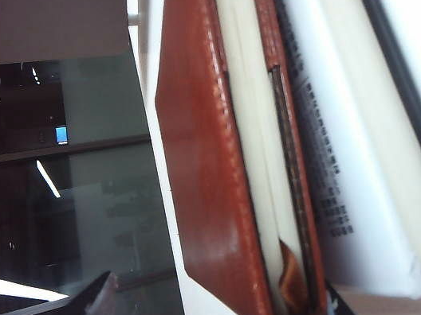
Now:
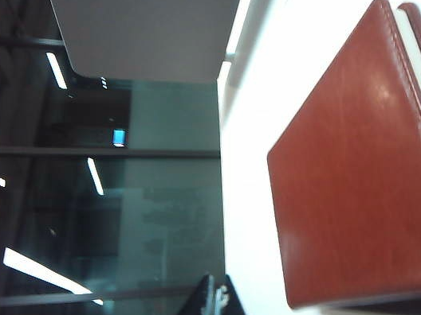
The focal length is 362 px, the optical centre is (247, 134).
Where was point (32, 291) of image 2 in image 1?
[2, 310]
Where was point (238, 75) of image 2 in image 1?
[145, 39]
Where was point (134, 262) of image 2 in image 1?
[106, 258]
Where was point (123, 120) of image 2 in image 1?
[61, 116]
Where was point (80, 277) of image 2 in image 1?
[54, 283]
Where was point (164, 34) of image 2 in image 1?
[47, 4]
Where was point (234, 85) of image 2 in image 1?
[145, 52]
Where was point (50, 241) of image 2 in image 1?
[12, 255]
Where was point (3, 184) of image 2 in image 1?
out of view
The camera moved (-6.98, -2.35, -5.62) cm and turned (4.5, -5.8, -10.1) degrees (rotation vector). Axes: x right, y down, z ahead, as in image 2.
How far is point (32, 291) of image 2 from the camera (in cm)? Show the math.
Same point in image 1: (2, 310)
Lens distortion: small
Corrected for the turn = (2, 310) rotated by (-4.5, 5.8, 10.1) degrees = (17, 291)
Parallax in x = 17 − 32 = -15 px
Pixels from centre = 17 − 247 = -230 px
Depth = (focal length × move right − pixels from centre × move ahead) / parallax = (362 × (-6.98) − (-230) × (-5.62)) / (-15) = (-2526.76 − 1292.6) / (-15) = -3819.36 / (-15) = 254.6 cm
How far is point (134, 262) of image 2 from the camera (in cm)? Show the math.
Same point in image 1: (106, 258)
Lens distortion: small
Corrected for the turn = (106, 258) rotated by (-4.5, 5.8, 10.1) degrees = (122, 262)
Parallax in x = 122 − 134 = -12 px
Pixels from centre = 122 − 247 = -125 px
Depth = (focal length × move right − pixels from centre × move ahead) / parallax = (362 × (-6.98) − (-125) × (-5.62)) / (-12) = (-2526.76 − 702.5) / (-12) = -3229.26 / (-12) = 269.1 cm
